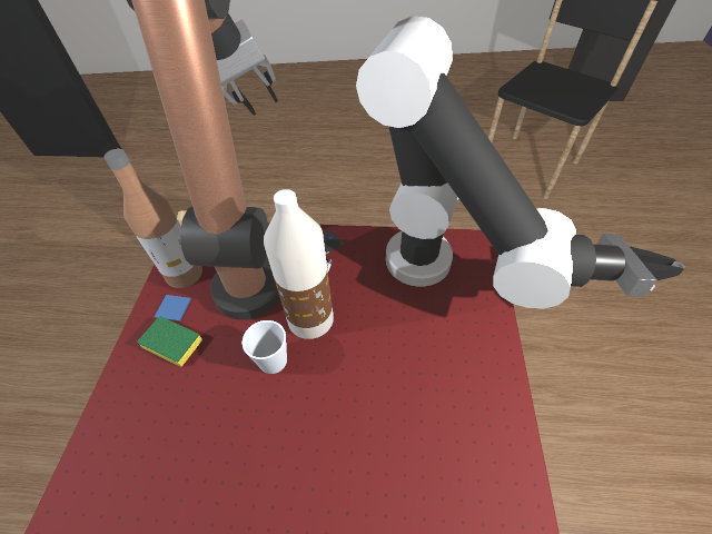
- Now find how far the cup near 265,345 is from the bottle near 299,267.
A. 213 mm
B. 456 mm
C. 977 mm
- A
- I'd like the distance from the camera to the spot at pixel 150,327.
A. 422 mm
B. 753 mm
- B
- I'd like the distance from the camera to the bottle near 299,267.
A. 2264 mm
B. 1157 mm
C. 591 mm
D. 4431 mm
- C
- Please tell me the depth of the spot at pixel 27,422 as seen from the camera.
A. 1486 mm
B. 742 mm
C. 5958 mm
D. 2976 mm
- A
- How do the spot at pixel 282,132 and the tile near 172,307 compare, which is closer to the camera?
A. the tile near 172,307
B. the spot at pixel 282,132
- A
- Where along the depth axis is the cup near 265,345, counting from the camera?
A. 1279 mm
B. 416 mm
C. 729 mm
D. 237 mm
- C
- Taking the spot at pixel 248,348 as the closer one, how much farther is the spot at pixel 701,417?
A. 2700 mm
B. 1431 mm
C. 758 mm
- C
